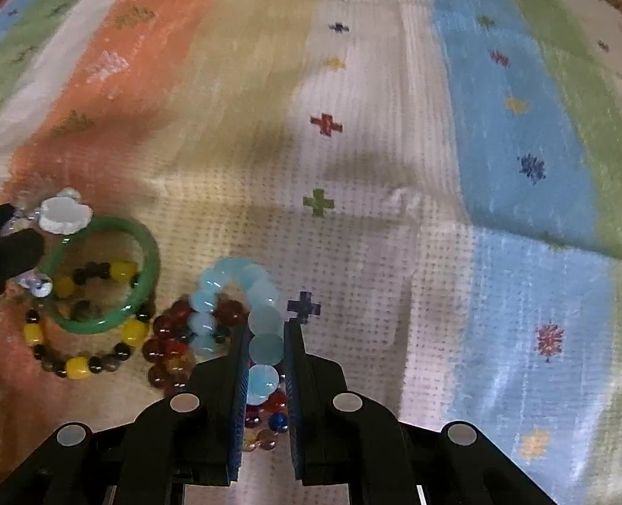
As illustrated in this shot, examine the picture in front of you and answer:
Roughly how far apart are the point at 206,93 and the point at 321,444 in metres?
0.230

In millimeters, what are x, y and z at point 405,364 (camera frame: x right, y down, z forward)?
(46, 53, 168)

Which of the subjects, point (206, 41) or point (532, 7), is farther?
point (532, 7)

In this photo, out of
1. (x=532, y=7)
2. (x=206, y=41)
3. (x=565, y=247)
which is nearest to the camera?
(x=565, y=247)

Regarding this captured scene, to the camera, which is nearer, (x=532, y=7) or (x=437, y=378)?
(x=437, y=378)

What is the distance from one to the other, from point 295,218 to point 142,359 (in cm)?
11.0

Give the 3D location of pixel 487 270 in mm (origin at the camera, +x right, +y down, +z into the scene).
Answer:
(94, 10, 180)

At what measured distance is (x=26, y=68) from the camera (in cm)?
25.2

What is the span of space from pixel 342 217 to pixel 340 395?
0.405 ft

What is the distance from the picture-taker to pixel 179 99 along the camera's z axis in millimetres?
228

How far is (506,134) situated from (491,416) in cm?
18.0

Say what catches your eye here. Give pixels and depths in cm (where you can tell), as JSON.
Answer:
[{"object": "white flower charm", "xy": [67, 214], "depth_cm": 11.8}, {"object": "light blue bead bracelet", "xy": [258, 322]}, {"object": "green bangle", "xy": [148, 262]}, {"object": "yellow-and-brown bead bracelet", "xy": [76, 367]}]

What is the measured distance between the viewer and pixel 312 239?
19.0 cm

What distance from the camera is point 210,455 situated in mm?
65

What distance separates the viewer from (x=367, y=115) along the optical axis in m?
0.222

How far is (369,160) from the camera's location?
20.6 centimetres

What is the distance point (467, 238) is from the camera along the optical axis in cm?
18.4

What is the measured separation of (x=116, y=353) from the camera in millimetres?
167
